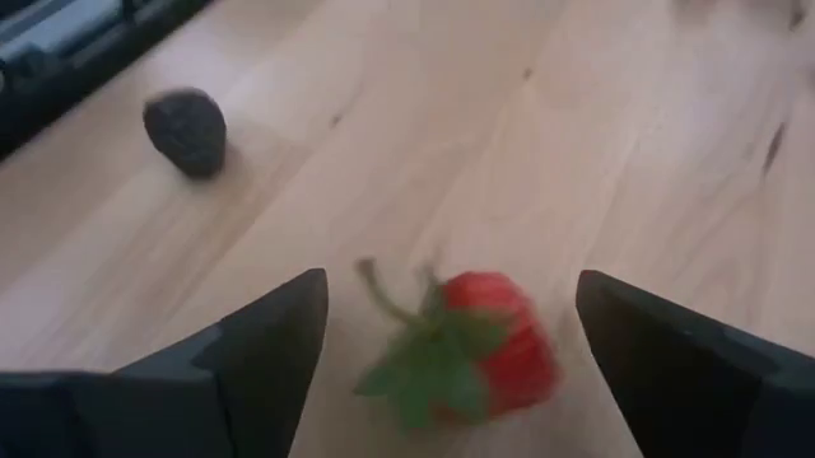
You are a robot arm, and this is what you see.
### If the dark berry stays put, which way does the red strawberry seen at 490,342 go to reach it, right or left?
Left.

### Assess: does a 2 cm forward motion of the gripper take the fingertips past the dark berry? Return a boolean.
False

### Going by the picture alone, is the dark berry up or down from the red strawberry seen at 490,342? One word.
Up.

